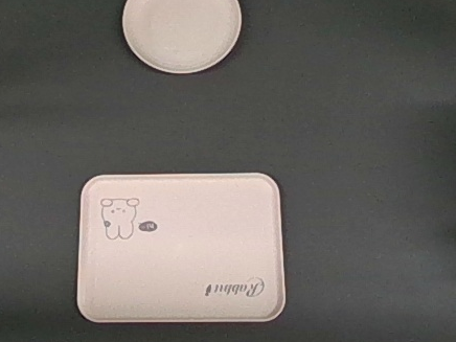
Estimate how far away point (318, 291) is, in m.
1.00
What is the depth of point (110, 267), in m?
1.02
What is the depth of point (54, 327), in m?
0.99
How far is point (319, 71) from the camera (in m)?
1.12
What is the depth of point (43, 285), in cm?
101.9
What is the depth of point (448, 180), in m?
1.04
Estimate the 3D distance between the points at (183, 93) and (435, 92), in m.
0.40
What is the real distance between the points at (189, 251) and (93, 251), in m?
0.15
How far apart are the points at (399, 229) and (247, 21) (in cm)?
40.6
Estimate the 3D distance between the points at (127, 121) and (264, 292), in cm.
33.7
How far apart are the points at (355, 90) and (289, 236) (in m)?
0.26
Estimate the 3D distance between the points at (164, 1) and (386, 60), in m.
0.38
